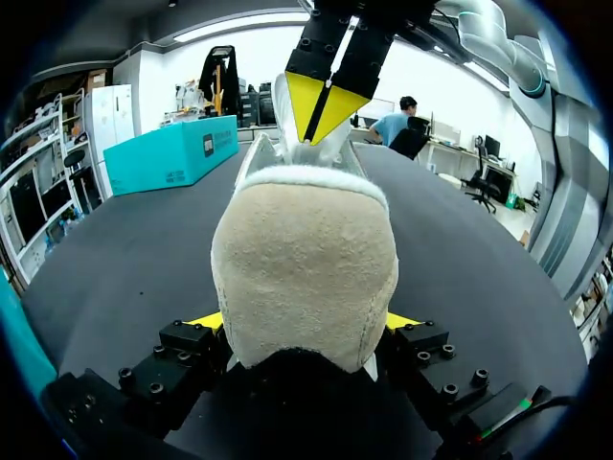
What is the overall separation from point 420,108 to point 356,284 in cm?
372.2

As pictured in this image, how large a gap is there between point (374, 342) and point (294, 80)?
0.117 metres

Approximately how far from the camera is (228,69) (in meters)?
1.589

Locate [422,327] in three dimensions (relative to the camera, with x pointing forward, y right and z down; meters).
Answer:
(0.065, 0.047, 0.037)

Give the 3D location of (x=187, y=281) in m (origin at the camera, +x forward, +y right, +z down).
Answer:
(0.163, -0.110, 0.043)

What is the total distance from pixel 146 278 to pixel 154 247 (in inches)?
2.19

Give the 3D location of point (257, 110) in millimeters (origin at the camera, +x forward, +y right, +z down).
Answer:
(2254, -630, -1637)

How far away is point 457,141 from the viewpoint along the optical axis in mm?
2690

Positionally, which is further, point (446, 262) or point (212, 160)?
point (212, 160)

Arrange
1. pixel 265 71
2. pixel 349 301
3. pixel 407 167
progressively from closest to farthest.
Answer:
1. pixel 349 301
2. pixel 407 167
3. pixel 265 71

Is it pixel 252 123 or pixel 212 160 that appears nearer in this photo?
pixel 212 160

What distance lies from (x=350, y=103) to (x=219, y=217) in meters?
0.232

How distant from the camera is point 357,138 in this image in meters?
2.388

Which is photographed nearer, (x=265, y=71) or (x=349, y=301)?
(x=349, y=301)

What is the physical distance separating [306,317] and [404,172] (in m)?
0.541

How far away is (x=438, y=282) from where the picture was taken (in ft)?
0.539

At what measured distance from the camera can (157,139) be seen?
30.7 centimetres

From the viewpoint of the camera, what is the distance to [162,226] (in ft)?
0.790

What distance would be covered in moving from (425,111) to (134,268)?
3837mm

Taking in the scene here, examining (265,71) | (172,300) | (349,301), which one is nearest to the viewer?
(349,301)

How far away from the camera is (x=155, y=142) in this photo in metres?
0.310

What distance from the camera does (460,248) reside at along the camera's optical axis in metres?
0.208

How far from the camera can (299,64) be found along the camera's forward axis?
0.072 m
